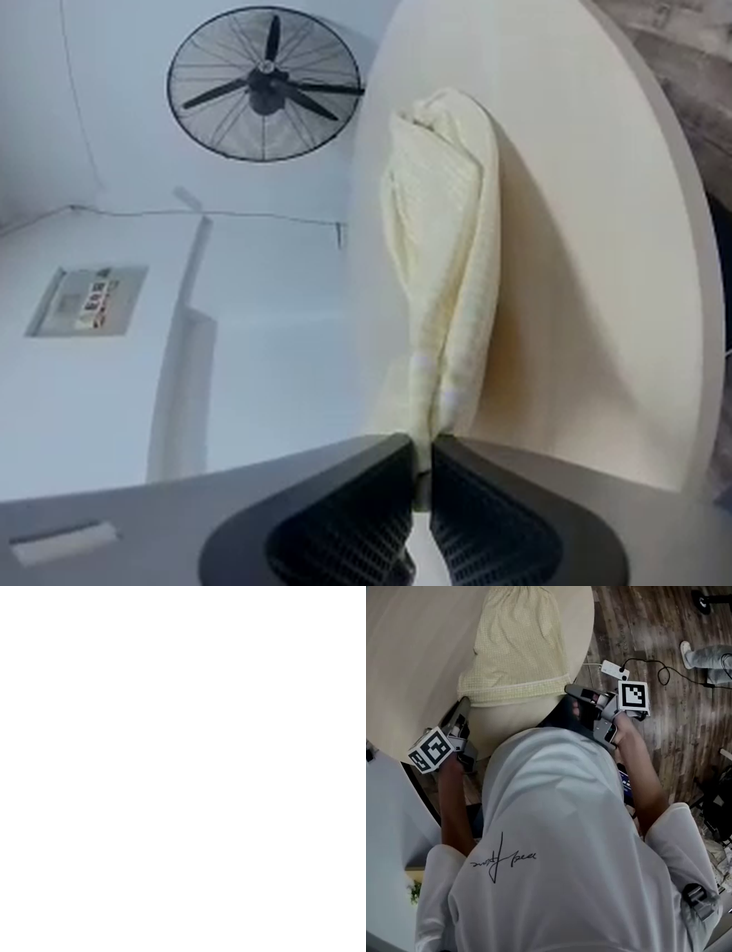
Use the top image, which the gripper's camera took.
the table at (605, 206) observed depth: 0.13 m
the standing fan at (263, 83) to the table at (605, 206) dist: 1.43 m
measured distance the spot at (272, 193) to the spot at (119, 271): 0.92 m
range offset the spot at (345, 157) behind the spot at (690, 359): 1.74 m
